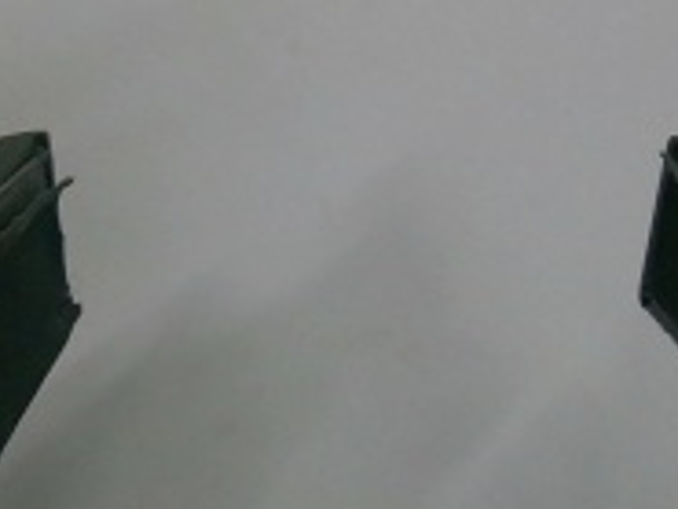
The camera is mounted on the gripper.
Which lies at the greater depth: the surface at <624, 20> or the surface at <503, 232>? the surface at <624, 20>
The surface at <441, 309> from the surface at <503, 232>, distance? 0.9 inches
What is the distance between the camera and the surface at <9, 78>? 5.9 inches
